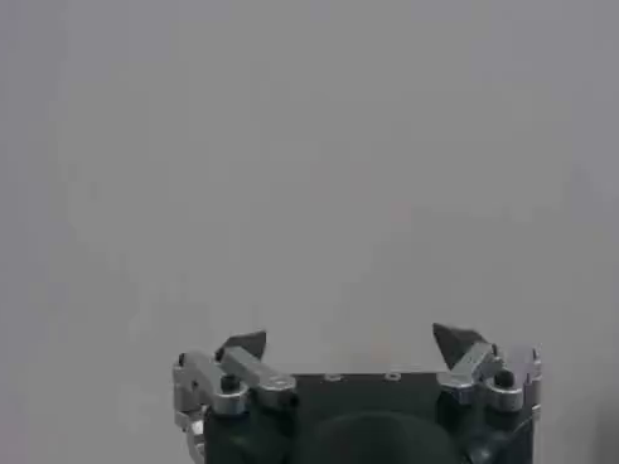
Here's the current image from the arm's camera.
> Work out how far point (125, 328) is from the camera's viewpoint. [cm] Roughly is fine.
About 61 centimeters.
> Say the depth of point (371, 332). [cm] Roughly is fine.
Around 61 centimeters.
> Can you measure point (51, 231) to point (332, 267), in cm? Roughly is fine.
About 42 centimeters apart.
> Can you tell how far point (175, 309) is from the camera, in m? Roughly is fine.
Roughly 0.61 meters from the viewpoint.
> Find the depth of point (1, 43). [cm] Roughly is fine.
Roughly 67 centimeters.
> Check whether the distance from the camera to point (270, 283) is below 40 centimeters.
No
